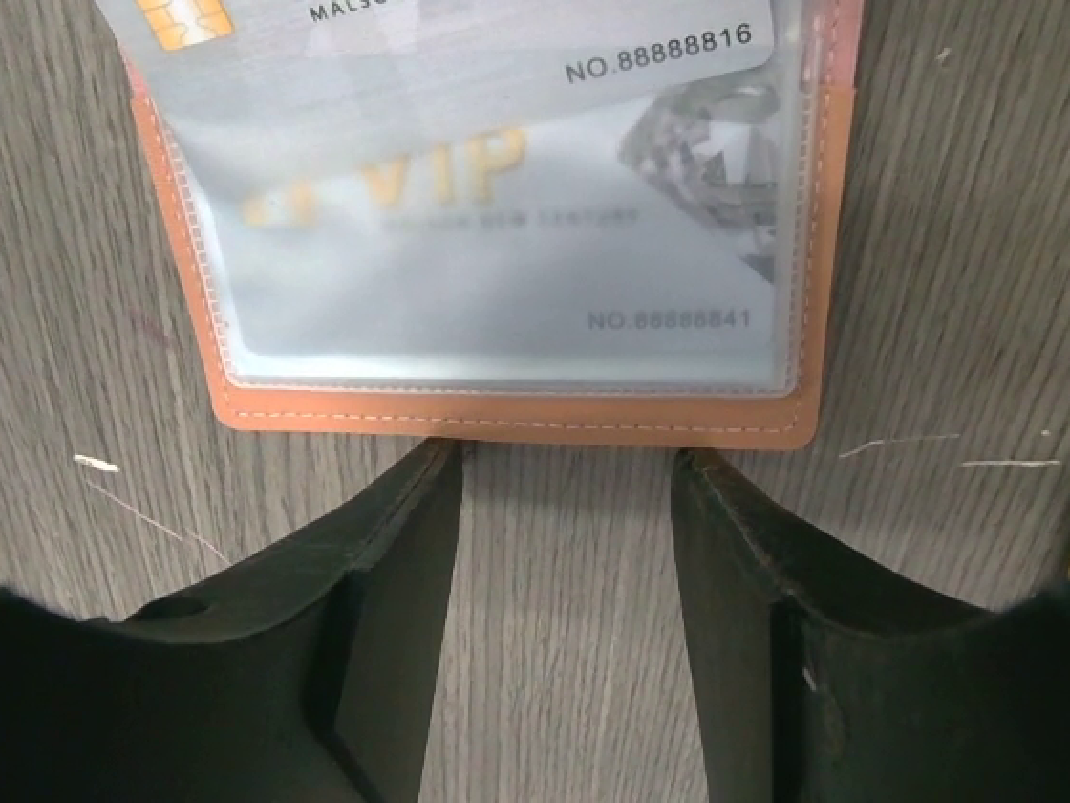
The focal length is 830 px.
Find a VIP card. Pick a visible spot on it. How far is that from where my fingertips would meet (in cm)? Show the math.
Where the fingertips would meet: pixel (559, 455), depth ~ 14.9 cm
VIP card: pixel (358, 23), depth ~ 10.8 cm
Ahead = object depth - fingertip depth = 10.8 - 14.9 = -4.1 cm
Right of the fingertips ~ -2.6 cm
Down from the fingertips ~ -6.2 cm
Straight-line distance = sqrt(ahead**2 + right**2 + down**2) = sqrt((-4.1)**2 + (-2.6)**2 + (-6.2)**2) = 7.9 cm
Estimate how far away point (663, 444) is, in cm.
13.6
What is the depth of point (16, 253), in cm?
13.8
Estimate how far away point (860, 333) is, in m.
0.136
